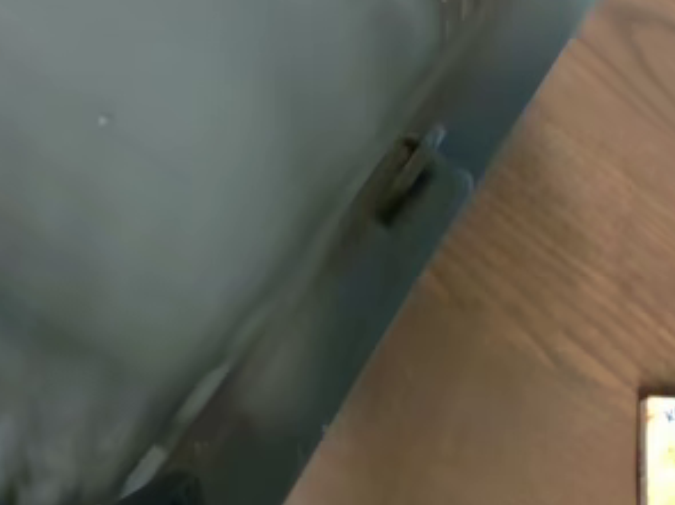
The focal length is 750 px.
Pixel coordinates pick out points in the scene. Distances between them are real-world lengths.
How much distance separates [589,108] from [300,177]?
207 millimetres

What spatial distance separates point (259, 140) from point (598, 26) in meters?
0.260

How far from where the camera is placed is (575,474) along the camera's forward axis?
16.13 inches

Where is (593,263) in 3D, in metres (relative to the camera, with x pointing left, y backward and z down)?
(-0.161, -0.448, 0.007)

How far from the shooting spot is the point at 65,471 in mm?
353

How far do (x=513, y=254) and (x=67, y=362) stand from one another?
243 mm

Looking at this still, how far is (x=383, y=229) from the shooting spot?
134mm

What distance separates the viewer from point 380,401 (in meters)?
0.406

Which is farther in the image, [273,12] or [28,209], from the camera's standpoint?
[273,12]

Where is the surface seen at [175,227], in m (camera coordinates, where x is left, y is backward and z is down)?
(0.077, -0.392, -0.013)

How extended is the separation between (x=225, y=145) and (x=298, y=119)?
42 millimetres

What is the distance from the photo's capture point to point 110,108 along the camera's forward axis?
40.3 cm

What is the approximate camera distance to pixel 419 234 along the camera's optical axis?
0.442 feet

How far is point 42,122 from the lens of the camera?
395 mm

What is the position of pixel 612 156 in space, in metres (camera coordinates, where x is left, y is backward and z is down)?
(-0.183, -0.472, -0.065)

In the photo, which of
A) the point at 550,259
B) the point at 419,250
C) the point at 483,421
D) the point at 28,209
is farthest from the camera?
the point at 550,259

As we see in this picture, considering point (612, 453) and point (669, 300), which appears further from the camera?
point (669, 300)

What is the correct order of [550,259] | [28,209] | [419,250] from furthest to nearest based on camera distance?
1. [550,259]
2. [28,209]
3. [419,250]

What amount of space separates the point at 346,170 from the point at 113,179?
116 millimetres

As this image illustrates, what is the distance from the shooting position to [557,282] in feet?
1.446

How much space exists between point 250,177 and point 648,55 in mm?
299

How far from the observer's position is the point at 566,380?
0.425 m

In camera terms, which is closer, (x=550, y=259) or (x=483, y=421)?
(x=483, y=421)
